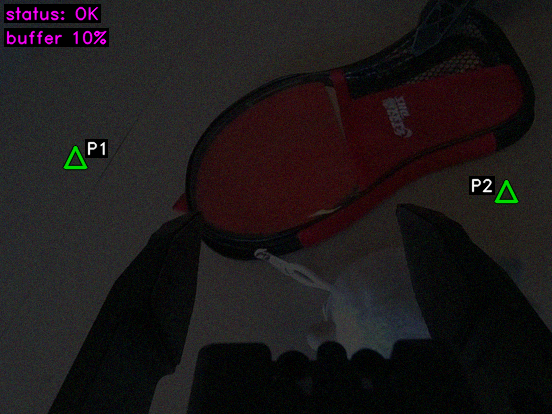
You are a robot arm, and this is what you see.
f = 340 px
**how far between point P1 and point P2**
approximately 50.5 cm

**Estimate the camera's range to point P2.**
approximately 21.9 cm

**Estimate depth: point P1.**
approximately 47.6 cm

